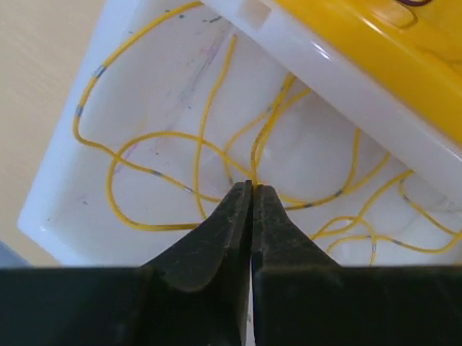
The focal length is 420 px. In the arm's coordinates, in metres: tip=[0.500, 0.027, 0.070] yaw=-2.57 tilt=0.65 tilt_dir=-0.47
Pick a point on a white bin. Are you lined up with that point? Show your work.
White bin: at (279, 38)
Spot straight below the gripper: (290, 152)
Gap right in the image ≈ 0.021 m (measured in the arm's xy plane; from this camera angle, the point appears left of the landing spot)
Gap up in the image ≈ 0.057 m
Image right, in the arm's axes = (cos(yaw), sin(yaw)) = (cos(-2.57), sin(-2.57)) = (-0.841, -0.541)
Image up, in the arm's axes = (-sin(yaw), cos(yaw)) = (0.541, -0.841)
Move = gap right * image right + gap up * image up = 0.021 * (-0.841, -0.541) + 0.057 * (0.541, -0.841) = (0.013, -0.059) m
Target = tip + move = (0.500, 0.027) + (0.013, -0.059) = (0.513, -0.032) m
Length of the move = sqrt(0.013^2 + (-0.059)^2) = 0.060 m
Lined up (within 0.02 m)? 0.060 >= 0.02, so no
